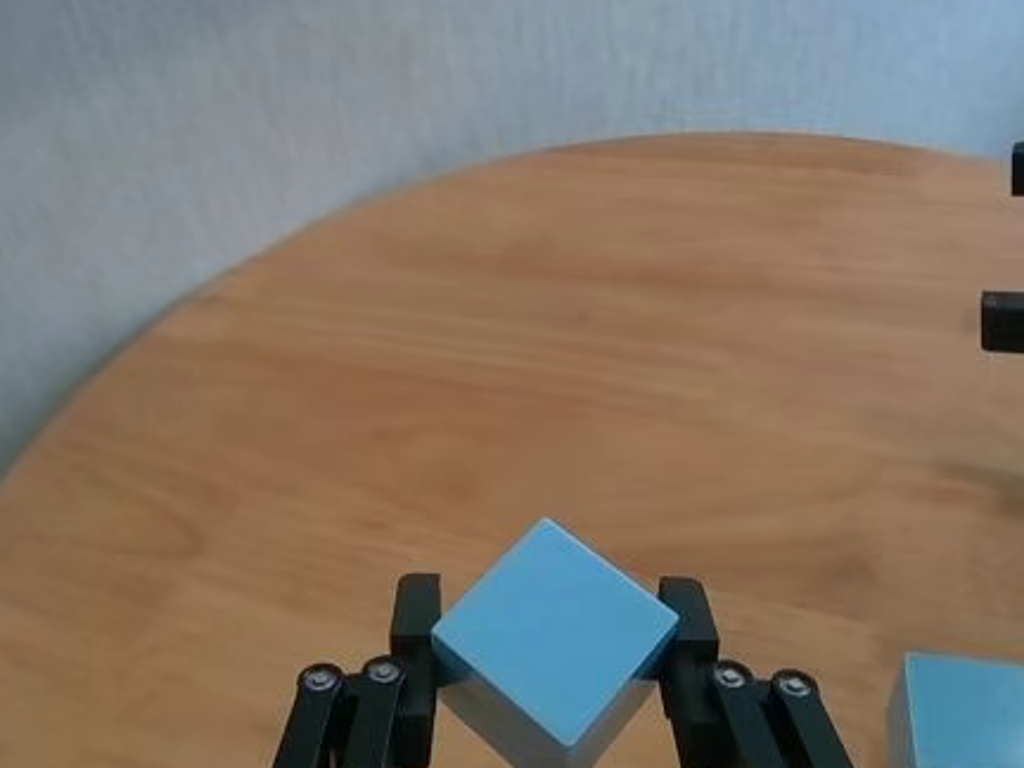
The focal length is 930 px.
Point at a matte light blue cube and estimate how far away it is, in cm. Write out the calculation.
Pixel: (553, 643)
Edge pixels: (482, 737), (614, 566)
Size in pixels = √((614 - 482)² + (737 - 566)²) = 216 px
True size ≈ 4.0 cm
Distance from the camera = focal length × true size / size in pixels = 930 × 4.0 / 216 = 17.2 cm
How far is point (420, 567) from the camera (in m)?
0.34
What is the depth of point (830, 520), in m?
0.33
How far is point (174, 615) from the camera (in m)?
0.34
